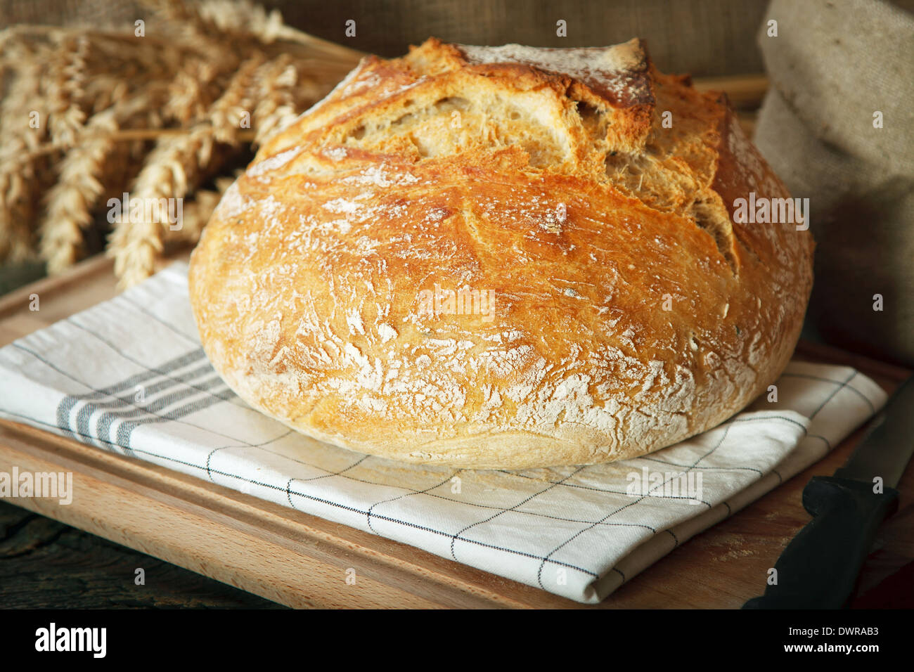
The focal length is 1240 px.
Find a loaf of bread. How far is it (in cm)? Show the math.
Pixel: (501, 262)
Edges: (190, 271), (812, 249)
Size in pixels = sqrt((812 - 190)^2 + (271 - 249)^2) = 622 px
True size ≈ 25.2 cm
Distance from the camera = focal length * true size / size in pixels = 1240 * 25.2 / 622 = 50.2 cm
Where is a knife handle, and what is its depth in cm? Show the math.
Pixel: (827, 546)
Edges: (785, 608), (869, 483)
Size in pixels = sqrt((869 - 785)^2 + (608 - 483)^2) = 151 px
True size ≈ 5.2 cm
Distance from the camera = focal length * true size / size in pixels = 1240 * 5.2 / 151 = 42.7 cm
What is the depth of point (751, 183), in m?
0.540
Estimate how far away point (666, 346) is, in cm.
48.6
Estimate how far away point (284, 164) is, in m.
0.546
